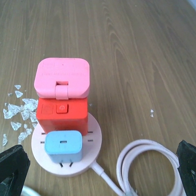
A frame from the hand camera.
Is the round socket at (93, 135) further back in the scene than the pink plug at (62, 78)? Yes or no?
Yes
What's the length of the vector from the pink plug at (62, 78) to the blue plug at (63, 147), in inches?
3.2 inches
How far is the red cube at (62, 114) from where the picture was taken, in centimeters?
18.5 centimeters
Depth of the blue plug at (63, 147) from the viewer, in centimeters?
18.2 centimeters
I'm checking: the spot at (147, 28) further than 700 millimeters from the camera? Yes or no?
No
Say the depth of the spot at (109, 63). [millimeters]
352 millimeters
